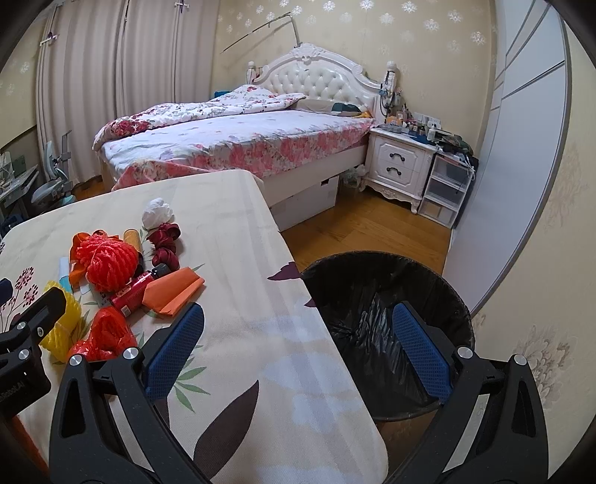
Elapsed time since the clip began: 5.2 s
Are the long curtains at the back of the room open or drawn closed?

Drawn closed.

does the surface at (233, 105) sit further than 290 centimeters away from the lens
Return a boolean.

False

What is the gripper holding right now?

The gripper isn't holding anything; its jaws are apart and empty.

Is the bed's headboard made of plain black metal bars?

No, the headboard is white with a tufted, padded look and a carved frame.

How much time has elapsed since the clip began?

5.2 seconds.

